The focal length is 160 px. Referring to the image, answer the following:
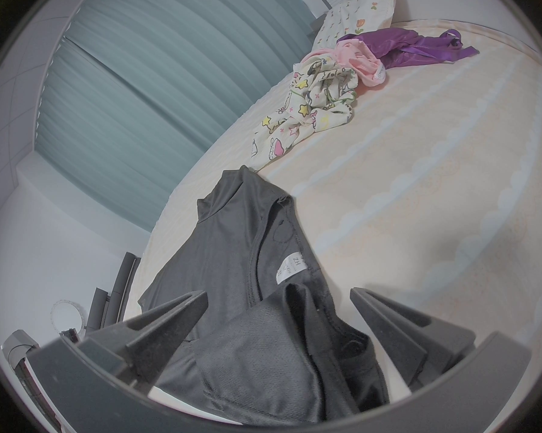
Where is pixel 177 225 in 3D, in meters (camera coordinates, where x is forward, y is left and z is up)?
(0.541, 0.353, -0.034)

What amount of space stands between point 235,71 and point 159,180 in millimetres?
1435

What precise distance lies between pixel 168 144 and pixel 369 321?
6.149 feet

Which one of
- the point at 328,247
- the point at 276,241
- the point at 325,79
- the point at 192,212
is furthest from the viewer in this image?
the point at 192,212

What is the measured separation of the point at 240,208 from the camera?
254 millimetres

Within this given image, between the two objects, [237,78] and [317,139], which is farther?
[237,78]

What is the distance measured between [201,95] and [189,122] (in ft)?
0.923

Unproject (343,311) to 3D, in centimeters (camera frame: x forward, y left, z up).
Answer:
(9.9, -5.3, -7.0)

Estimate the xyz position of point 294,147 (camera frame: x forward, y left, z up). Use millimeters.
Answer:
(255, -40, 120)

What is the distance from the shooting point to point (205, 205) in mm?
375

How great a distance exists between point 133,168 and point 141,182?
21.6cm

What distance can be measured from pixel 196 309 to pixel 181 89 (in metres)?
1.675

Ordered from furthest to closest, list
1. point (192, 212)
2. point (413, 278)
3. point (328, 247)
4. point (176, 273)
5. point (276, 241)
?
point (192, 212) > point (176, 273) > point (276, 241) > point (328, 247) > point (413, 278)

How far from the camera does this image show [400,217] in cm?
10.1

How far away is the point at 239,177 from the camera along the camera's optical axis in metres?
0.292

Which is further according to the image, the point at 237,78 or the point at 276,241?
the point at 237,78

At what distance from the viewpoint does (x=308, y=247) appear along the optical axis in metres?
0.146

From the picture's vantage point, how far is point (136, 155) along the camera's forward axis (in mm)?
1344

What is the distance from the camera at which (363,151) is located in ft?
0.507

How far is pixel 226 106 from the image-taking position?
3.955 feet

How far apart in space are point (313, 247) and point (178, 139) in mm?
1735

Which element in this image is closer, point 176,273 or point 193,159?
point 176,273

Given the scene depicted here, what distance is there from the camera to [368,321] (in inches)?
2.62
